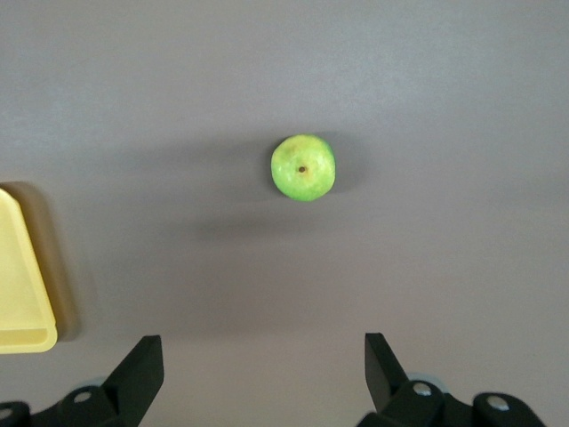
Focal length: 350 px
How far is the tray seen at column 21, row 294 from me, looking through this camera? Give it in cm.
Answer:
53.1cm
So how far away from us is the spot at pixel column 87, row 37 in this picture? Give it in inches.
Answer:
16.5in
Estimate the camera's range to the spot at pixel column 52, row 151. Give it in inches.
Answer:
18.3in
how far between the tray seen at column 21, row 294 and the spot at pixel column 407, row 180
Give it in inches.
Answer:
23.6in
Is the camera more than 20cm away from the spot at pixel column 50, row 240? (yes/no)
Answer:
Yes
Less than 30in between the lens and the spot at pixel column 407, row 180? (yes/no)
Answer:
Yes
